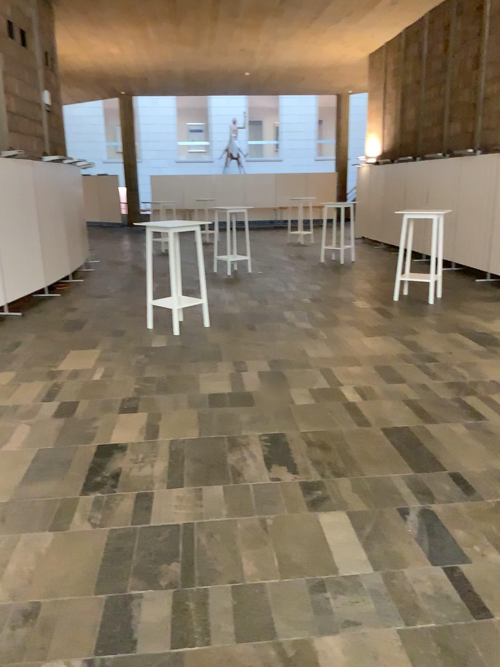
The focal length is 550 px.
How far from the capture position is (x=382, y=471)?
310 cm

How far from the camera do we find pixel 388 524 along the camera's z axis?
2633 mm

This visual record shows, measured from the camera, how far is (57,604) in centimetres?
216

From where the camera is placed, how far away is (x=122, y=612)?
212cm

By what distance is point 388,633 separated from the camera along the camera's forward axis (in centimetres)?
199

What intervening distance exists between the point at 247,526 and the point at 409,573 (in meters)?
0.75

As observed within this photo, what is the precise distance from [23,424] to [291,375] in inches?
82.9

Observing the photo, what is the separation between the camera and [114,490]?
2.95 metres

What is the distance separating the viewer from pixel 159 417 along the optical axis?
389 centimetres

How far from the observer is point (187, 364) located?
4930 millimetres

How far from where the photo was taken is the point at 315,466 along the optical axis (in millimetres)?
3174

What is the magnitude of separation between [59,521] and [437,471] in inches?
79.3

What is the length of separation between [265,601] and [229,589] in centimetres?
16

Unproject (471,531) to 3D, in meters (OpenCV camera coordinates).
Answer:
(1.03, 0.95, 2.57)

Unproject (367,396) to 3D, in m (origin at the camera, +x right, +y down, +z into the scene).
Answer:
(0.89, 0.53, 4.19)

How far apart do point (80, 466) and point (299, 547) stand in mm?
1409

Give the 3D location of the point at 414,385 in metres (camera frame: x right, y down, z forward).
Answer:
(1.31, 0.47, 4.38)

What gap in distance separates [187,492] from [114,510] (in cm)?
38
